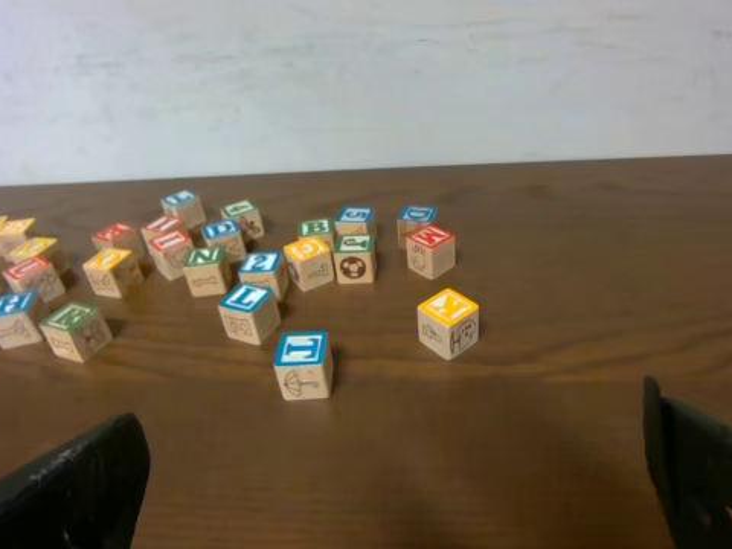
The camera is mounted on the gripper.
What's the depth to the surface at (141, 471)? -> 93 millimeters
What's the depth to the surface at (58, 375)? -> 356 millimeters
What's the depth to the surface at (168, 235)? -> 451 millimeters
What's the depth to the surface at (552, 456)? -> 261 millimeters
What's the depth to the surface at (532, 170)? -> 567 millimeters
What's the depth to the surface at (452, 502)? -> 247 millimeters
